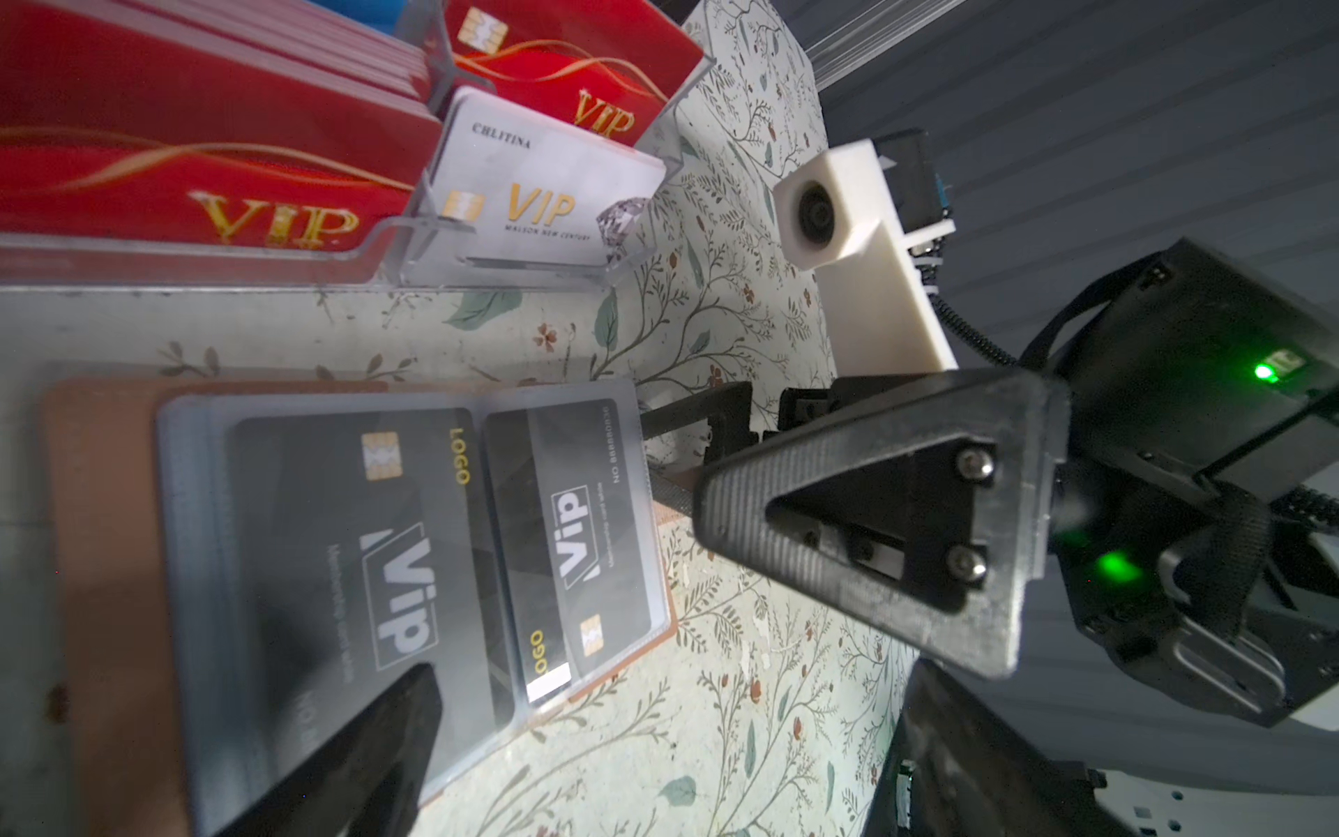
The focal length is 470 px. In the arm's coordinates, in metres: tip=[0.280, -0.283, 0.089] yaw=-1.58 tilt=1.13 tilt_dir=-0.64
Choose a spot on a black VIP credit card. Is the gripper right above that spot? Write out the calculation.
Black VIP credit card: at (555, 448)
Where the gripper would land: (486, 668)
Error right in the picture: about 0.017 m
Error up in the picture: about 0.063 m
Picture right, in the arm's axes = (cos(yaw), sin(yaw)) = (cos(-1.58), sin(-1.58)) = (-0.009, -1.000)
Picture up, in the arm's axes = (-sin(yaw), cos(yaw)) = (1.000, -0.009)
Move = error right * picture right + error up * picture up = 0.017 * (-0.009, -1.000) + 0.063 * (1.000, -0.009) = (0.063, -0.018) m
New position = tip + move = (0.280, -0.283) + (0.063, -0.018) = (0.343, -0.301) m
Length of the move = sqrt(0.063^2 + (-0.018)^2) = 0.066 m
Lined up (within 0.02 m)? 0.066 >= 0.02, so no
